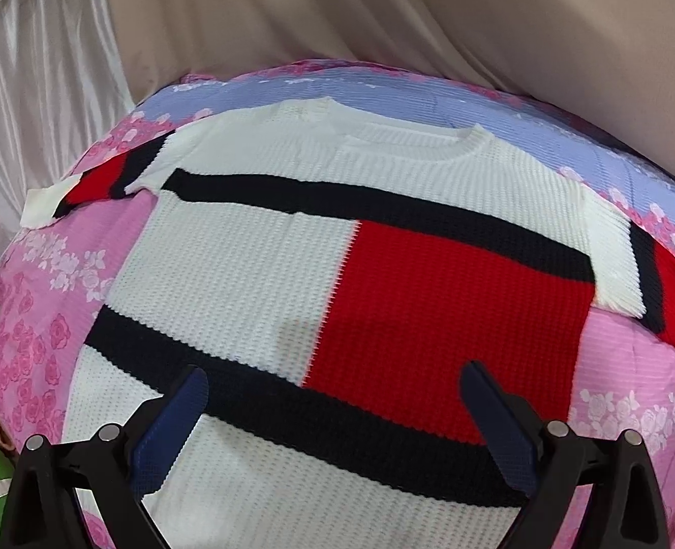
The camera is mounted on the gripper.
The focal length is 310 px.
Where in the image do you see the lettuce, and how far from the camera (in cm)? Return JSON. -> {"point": null, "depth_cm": null}
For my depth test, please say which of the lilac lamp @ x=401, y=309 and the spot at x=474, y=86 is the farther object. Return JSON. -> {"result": null}
